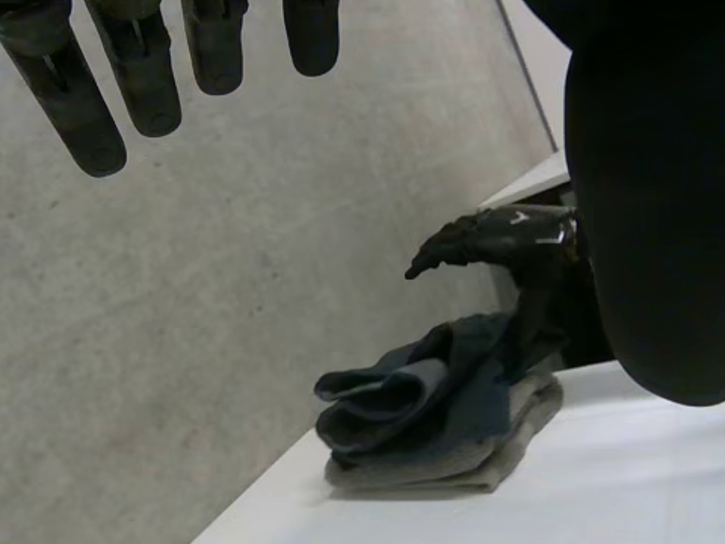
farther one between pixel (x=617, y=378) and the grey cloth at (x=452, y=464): Pixel (x=617, y=378)
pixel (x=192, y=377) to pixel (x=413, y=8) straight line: 142.2 centimeters
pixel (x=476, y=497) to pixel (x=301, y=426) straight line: 44.2 centimeters
